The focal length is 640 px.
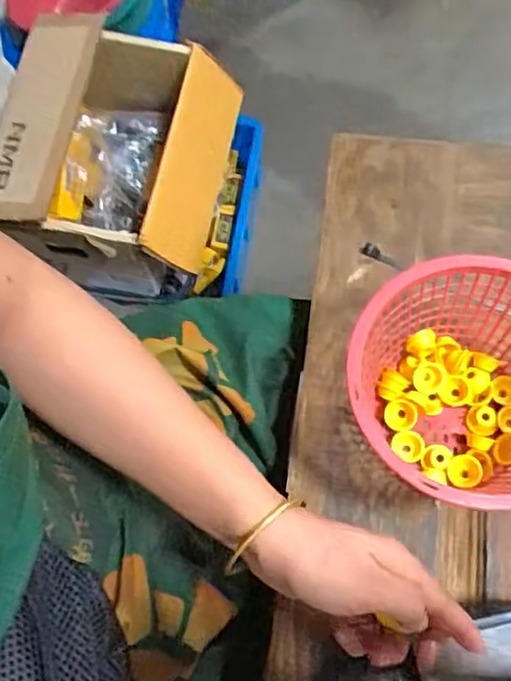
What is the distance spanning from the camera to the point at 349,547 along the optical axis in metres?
0.343

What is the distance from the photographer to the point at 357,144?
0.612m

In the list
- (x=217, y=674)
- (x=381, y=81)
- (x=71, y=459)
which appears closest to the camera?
(x=71, y=459)

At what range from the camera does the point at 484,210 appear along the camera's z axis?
583 mm

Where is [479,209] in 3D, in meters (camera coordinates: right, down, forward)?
(0.201, -0.117, 0.581)

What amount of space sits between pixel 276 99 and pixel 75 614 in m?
1.224

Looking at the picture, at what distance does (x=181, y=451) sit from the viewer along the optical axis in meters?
0.364

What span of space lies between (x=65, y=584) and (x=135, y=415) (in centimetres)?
10.7

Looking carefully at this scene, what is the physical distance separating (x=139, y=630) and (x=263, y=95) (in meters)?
1.207

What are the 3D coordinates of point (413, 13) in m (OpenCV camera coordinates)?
(0.328, -0.678, 1.369)

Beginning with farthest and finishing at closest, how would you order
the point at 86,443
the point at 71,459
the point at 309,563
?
1. the point at 71,459
2. the point at 86,443
3. the point at 309,563

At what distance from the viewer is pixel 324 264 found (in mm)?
559

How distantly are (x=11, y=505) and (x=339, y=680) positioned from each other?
9.79 inches

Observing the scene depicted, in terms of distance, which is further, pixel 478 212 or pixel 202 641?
pixel 478 212

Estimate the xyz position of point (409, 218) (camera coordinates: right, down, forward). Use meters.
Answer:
(0.141, -0.111, 0.593)

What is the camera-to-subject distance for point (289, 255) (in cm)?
128.0

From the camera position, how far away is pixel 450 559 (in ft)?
1.537

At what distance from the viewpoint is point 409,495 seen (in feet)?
1.581

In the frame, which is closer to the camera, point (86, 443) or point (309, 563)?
point (309, 563)

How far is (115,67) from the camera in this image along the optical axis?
96.2 centimetres

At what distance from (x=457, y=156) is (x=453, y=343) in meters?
0.200

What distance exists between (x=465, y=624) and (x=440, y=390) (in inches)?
7.57

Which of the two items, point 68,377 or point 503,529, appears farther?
point 503,529
